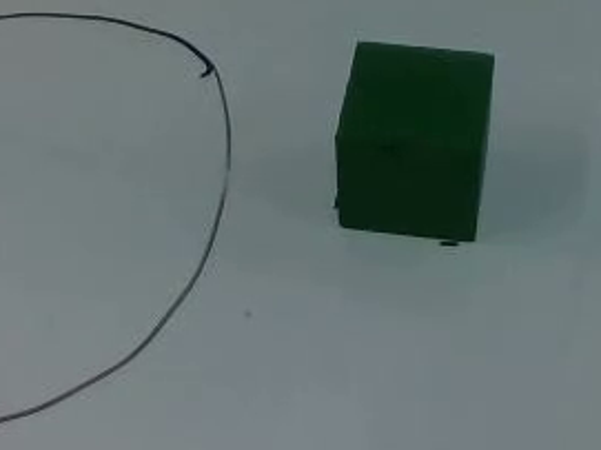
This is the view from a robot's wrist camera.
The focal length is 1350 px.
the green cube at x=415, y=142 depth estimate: 17.5 inches
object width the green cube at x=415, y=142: 2.0 inches
